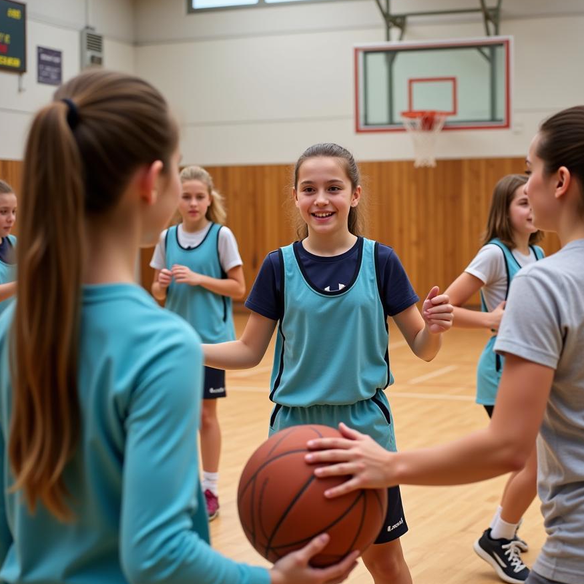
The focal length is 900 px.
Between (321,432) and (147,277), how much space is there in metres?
13.7

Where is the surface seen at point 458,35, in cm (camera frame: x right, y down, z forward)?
(241, -372, 1290)

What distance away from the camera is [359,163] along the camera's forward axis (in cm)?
1364

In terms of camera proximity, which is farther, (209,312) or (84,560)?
(209,312)

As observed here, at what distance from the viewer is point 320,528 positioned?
1589 millimetres

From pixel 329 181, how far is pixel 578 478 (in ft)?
4.71

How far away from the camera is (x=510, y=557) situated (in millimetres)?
3884

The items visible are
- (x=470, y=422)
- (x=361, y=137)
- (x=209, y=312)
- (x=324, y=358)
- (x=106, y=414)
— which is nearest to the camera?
(x=106, y=414)

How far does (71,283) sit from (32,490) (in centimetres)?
30

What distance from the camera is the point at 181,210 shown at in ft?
17.2

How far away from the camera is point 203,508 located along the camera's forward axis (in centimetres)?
142

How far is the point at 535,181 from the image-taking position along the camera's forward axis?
6.03 feet

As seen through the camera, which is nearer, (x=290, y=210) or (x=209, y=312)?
(x=290, y=210)

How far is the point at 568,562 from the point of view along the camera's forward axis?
5.51 feet

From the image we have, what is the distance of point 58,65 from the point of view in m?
13.1

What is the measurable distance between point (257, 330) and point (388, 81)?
10208 millimetres

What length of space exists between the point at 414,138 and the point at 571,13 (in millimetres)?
2777

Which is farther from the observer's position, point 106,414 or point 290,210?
point 290,210

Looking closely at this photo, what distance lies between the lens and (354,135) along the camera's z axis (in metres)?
13.7

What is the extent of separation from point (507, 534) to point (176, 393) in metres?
3.08

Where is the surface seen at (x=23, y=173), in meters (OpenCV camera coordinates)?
(-0.39, -0.17, 1.31)

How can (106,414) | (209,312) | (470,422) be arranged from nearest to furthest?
(106,414) → (209,312) → (470,422)

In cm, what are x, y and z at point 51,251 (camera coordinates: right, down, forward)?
(-34, -6, 127)
